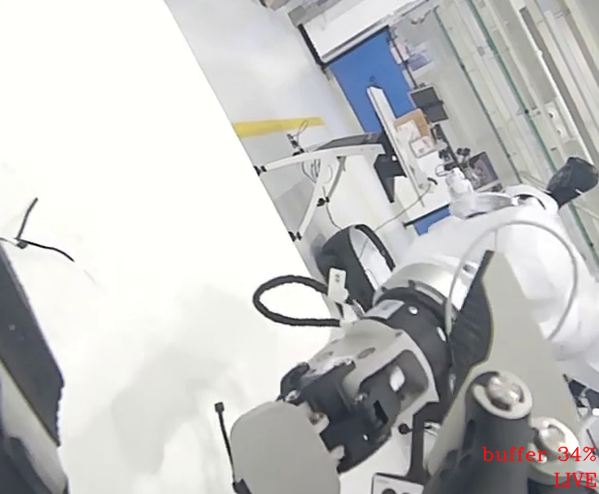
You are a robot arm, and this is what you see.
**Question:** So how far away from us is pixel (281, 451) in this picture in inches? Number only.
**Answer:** 9.6

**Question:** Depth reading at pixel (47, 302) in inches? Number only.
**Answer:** 11.9

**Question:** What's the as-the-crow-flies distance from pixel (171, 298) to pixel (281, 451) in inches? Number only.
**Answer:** 8.8

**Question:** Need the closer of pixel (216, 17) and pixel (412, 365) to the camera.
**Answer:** pixel (412, 365)

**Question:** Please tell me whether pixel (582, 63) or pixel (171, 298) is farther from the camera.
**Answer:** pixel (582, 63)

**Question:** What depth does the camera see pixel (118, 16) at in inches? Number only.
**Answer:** 22.7

